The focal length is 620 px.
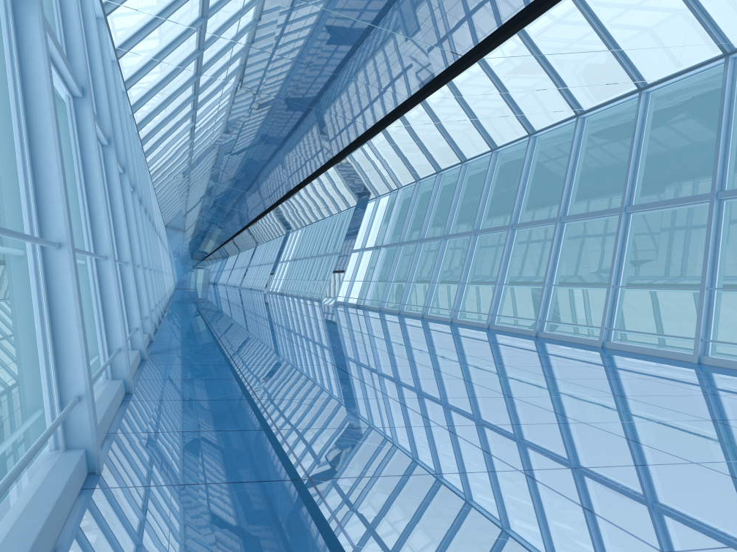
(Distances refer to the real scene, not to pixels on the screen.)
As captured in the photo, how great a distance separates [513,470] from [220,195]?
22496 millimetres

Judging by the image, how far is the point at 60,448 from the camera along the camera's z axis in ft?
174

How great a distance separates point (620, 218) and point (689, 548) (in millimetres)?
9209

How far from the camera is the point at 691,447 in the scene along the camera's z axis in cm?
399

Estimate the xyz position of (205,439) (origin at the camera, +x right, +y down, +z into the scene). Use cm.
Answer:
(-87, 82, 372)

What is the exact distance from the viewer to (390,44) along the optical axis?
24.1 ft

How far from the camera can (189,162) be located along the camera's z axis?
62.1 feet

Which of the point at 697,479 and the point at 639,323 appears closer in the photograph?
the point at 697,479

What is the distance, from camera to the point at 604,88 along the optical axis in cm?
1048

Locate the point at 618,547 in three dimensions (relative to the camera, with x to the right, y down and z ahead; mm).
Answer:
(844, 871, 2479)

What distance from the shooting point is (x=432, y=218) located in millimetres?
39368

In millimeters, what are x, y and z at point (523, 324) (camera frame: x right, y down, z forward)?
(8835, 2537, 37869)

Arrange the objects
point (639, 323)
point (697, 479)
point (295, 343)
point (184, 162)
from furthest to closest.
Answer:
1. point (639, 323)
2. point (184, 162)
3. point (295, 343)
4. point (697, 479)

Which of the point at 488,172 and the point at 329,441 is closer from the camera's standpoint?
the point at 329,441

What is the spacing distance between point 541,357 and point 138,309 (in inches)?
200

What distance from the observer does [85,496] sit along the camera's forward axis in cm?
275

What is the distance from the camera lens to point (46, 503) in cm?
236

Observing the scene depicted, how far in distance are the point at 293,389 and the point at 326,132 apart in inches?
300

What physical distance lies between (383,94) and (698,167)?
44268mm

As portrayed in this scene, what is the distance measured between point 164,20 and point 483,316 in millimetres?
30606

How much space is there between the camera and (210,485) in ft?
9.66

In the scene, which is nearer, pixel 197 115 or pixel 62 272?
pixel 62 272

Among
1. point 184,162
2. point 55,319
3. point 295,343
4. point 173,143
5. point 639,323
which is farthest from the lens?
point 639,323
